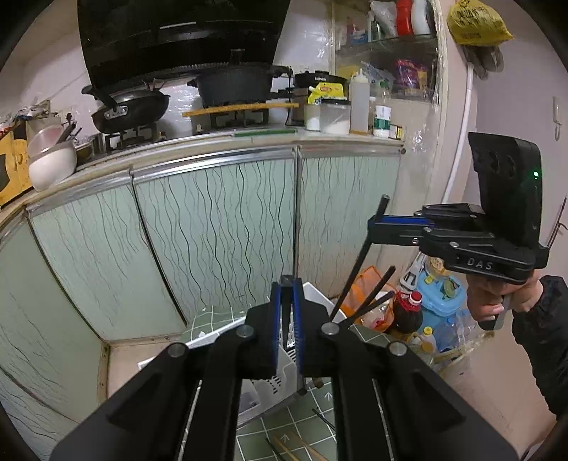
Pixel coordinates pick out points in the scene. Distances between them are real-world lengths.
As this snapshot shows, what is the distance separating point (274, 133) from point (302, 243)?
36.1 centimetres

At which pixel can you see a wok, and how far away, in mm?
(131, 110), 479 mm

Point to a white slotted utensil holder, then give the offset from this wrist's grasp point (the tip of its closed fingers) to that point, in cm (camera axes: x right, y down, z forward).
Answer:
[284,358], offset (0.1, 10.1, 8.4)

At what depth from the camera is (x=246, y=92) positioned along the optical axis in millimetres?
623

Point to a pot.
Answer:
(234, 85)

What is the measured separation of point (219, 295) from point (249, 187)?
404 millimetres

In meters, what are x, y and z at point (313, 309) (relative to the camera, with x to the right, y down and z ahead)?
(0.014, 0.033, 0.095)

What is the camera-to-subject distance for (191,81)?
655 mm

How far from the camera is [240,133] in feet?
1.79

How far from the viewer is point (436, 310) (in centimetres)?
68.2

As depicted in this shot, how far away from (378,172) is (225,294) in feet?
2.29

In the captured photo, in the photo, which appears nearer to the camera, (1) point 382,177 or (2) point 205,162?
(2) point 205,162

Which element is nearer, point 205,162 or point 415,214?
point 415,214

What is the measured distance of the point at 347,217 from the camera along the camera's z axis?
74.0 cm

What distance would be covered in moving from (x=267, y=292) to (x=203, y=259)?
0.29m

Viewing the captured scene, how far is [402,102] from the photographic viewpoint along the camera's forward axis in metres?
0.62

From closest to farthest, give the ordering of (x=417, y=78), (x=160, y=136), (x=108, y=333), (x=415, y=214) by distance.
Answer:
(x=415, y=214) → (x=160, y=136) → (x=417, y=78) → (x=108, y=333)

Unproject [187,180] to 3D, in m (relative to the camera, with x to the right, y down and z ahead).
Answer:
(-0.247, -0.142, 0.506)

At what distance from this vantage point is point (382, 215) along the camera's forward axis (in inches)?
6.50

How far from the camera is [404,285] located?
80.1 cm

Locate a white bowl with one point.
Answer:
[53,163]
